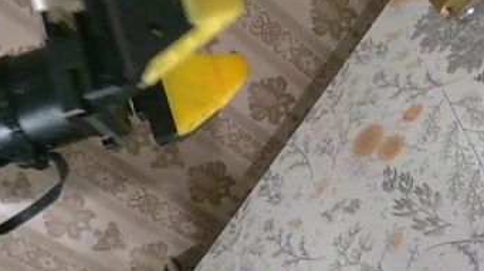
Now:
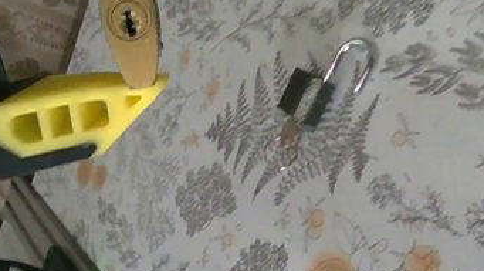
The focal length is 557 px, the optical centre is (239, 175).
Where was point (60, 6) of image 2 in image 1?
[263, 122]
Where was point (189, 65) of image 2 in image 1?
[397, 251]
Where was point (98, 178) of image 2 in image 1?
out of view
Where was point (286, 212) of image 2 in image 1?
out of view
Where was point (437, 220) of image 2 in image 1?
out of view
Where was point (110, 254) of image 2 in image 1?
out of view
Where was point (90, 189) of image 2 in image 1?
out of view
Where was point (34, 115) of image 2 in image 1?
out of view
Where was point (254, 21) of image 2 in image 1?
out of view
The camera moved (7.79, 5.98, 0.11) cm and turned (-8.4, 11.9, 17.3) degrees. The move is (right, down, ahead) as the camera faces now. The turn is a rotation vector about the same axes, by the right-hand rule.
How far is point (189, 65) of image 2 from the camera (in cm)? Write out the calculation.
In image 1: (397, 251)
Lens distortion: small
Without the rotation = (397, 251) rotated by (8.4, -11.9, -17.3) degrees = (281, 137)
Parallax in x = 281 - 189 = 92 px
Pixels from centre = 281 - 239 = 42 px
Depth = (focal length · move right - pixels from centre · move ahead) / parallax = (557 · 7.79 - 42 · 0.11) / 92 = (4339.03 - 4.62) / 92 = 4334.41 / 92 = 47.1 cm
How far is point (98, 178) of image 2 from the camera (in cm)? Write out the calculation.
In image 1: out of view, so can't triangulate
Depth ≈ 55.7 cm
